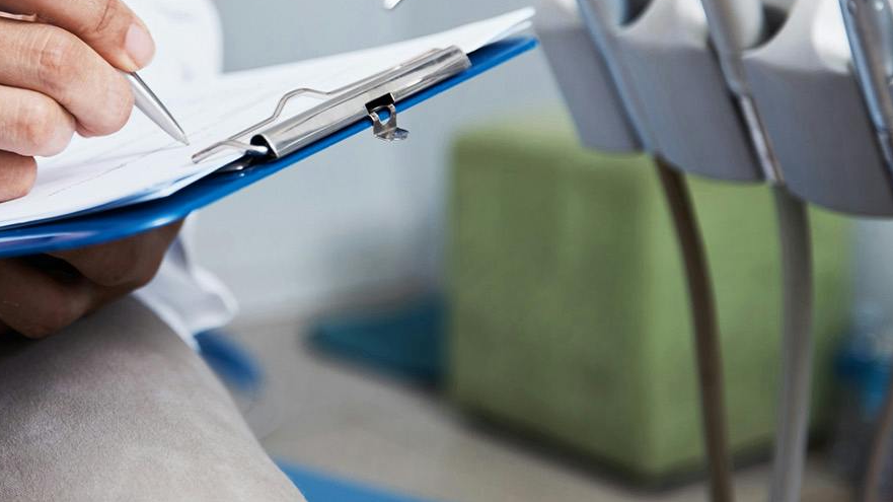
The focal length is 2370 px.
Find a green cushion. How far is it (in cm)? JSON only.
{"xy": [613, 299], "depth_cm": 207.6}
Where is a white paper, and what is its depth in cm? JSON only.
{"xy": [102, 159], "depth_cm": 74.7}
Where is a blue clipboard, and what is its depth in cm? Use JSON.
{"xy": [42, 231], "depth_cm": 63.9}
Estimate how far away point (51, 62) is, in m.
0.697
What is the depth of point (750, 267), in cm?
207.6
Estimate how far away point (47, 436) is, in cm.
74.0
